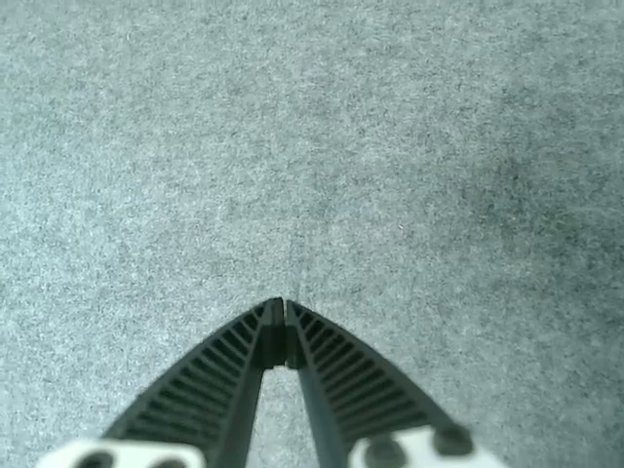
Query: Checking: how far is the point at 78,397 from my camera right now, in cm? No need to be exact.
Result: 36 cm.
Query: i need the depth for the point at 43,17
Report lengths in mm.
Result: 437 mm.
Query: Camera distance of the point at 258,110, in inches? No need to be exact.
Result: 14 in.
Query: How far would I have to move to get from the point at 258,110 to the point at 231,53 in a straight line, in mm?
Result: 60 mm.
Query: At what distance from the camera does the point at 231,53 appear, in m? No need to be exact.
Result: 0.37 m.
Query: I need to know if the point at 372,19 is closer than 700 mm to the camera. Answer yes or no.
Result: Yes.
